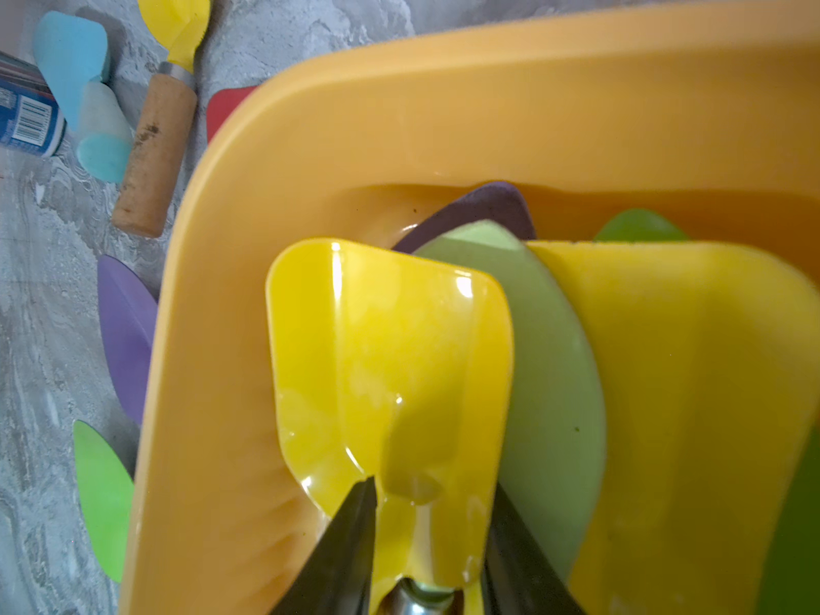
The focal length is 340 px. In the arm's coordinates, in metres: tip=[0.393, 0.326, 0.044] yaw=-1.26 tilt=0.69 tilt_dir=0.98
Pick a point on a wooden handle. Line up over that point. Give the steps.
Wooden handle: pixel (167, 111)
Going straight down, the gripper lands at: (431, 499)
Offset right in the picture ≈ -0.162 m
Offset up in the picture ≈ 0.150 m
Picture right, in the arm's axes = (cos(yaw), sin(yaw)) = (cos(-1.26), sin(-1.26)) = (0.306, -0.952)
Picture up, in the arm's axes = (-sin(yaw), cos(yaw)) = (0.952, 0.306)
Move = offset right × picture right + offset up × picture up = -0.162 × (0.306, -0.952) + 0.150 × (0.952, 0.306) = (0.093, 0.200) m
Goal = tip + move = (0.393, 0.326) + (0.093, 0.200) = (0.486, 0.526) m
Length of the move = √(0.093² + 0.200²) = 0.221 m
Lined up to begin with (within 0.02 m)? 0.221 ≥ 0.02, so no
